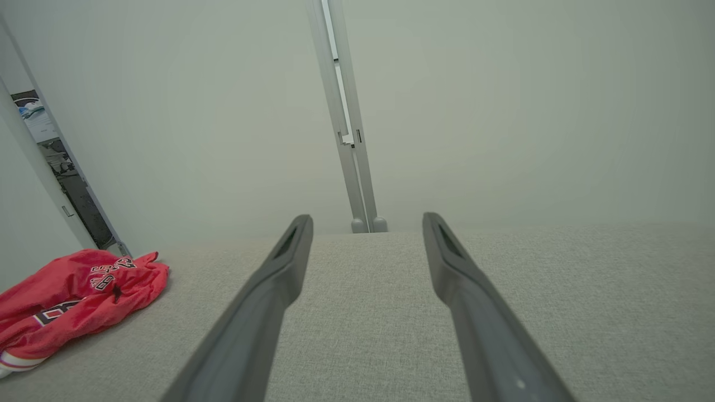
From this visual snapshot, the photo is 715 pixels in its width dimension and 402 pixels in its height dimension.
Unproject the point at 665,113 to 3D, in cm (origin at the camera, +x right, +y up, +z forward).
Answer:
(67.0, 19.0, 57.0)

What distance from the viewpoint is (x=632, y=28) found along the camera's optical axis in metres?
0.527

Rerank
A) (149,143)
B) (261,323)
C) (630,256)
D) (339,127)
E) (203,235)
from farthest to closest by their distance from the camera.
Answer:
(203,235)
(149,143)
(339,127)
(630,256)
(261,323)

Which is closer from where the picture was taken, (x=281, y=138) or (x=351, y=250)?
(x=351, y=250)

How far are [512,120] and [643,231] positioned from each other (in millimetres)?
366

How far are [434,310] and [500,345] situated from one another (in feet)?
0.818

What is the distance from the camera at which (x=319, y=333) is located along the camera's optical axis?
290mm

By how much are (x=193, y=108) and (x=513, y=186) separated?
92.2 cm

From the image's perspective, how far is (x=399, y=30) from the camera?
623 mm

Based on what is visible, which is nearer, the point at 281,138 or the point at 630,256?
the point at 630,256

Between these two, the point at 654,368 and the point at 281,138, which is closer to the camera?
the point at 654,368

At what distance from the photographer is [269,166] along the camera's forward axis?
0.833 meters

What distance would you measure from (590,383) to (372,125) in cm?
63.6

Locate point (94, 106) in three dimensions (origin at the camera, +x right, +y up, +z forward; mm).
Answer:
(-877, 310, 876)

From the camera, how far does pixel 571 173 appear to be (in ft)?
2.175

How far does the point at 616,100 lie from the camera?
583mm

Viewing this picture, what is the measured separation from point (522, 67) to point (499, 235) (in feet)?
1.382

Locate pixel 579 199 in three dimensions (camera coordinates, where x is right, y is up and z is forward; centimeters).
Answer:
(55.5, 0.2, 68.2)

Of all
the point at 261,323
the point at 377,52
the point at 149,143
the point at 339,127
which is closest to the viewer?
the point at 261,323

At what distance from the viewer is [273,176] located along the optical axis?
0.846 metres

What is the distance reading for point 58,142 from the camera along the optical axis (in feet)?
3.229

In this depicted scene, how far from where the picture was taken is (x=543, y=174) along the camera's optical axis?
679 millimetres

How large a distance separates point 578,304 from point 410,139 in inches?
20.62
